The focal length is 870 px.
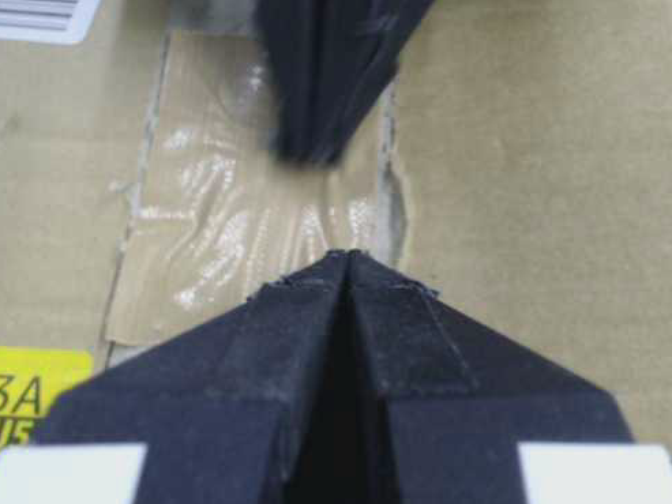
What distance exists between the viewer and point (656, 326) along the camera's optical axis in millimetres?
131

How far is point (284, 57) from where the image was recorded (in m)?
0.135

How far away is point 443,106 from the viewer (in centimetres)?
15.1

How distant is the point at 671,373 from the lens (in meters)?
0.128

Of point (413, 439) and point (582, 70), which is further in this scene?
point (582, 70)

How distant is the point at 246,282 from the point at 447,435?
0.073m

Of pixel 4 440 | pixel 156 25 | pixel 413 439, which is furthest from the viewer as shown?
pixel 156 25

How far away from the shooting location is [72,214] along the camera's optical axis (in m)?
0.146

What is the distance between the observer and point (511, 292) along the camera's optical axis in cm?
13.5

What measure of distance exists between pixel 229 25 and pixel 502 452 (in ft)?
0.376

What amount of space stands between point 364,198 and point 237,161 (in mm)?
23

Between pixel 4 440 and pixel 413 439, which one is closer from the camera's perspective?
pixel 413 439

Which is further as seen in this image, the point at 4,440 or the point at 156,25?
the point at 156,25

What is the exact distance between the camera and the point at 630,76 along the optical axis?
0.152m

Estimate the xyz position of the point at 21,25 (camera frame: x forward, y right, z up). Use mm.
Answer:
(165, -60, 43)

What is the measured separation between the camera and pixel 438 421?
7.2 centimetres

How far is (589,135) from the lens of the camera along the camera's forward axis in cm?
14.7

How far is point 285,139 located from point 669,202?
0.064 metres

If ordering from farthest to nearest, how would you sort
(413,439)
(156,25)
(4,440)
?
(156,25), (4,440), (413,439)

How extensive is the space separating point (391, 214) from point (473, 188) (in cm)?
1.4

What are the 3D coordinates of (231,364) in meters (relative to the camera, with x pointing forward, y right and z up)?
(0.087, -0.010, -0.011)

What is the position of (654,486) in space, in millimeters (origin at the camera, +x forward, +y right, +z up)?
(65, 24, -18)

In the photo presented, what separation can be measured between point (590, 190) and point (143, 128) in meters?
0.077
